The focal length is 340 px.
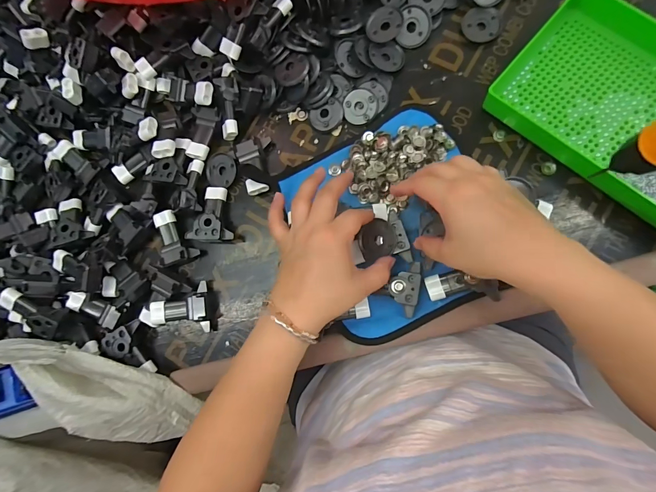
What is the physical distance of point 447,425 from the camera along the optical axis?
0.853 feet

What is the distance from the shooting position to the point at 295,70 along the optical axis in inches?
15.03

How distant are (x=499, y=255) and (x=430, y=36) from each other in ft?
0.964

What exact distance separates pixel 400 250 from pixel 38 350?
0.403 m

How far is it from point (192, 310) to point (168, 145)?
192 millimetres

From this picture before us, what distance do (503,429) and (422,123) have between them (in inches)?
11.77

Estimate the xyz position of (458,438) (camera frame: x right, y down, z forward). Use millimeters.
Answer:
(93, 138, 243)

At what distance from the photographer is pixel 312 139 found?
0.406 metres

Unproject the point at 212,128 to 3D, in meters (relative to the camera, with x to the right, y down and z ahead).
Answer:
(-0.140, -0.142, 0.413)

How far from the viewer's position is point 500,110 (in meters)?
0.356

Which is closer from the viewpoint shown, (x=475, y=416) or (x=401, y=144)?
(x=475, y=416)

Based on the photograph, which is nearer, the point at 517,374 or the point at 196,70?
the point at 517,374

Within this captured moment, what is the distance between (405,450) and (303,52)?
40.0 cm

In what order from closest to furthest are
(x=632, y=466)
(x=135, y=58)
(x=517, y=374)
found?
(x=632, y=466), (x=517, y=374), (x=135, y=58)

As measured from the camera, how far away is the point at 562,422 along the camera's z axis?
24.4cm

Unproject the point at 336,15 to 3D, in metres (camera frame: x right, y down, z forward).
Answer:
(0.010, -0.267, 0.395)

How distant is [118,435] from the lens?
15.34 inches

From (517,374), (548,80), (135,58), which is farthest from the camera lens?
(135,58)

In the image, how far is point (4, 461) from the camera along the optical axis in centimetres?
42.1

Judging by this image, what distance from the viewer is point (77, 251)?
424 millimetres

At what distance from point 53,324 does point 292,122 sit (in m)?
0.355

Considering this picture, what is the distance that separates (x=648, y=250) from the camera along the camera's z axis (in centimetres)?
34.1
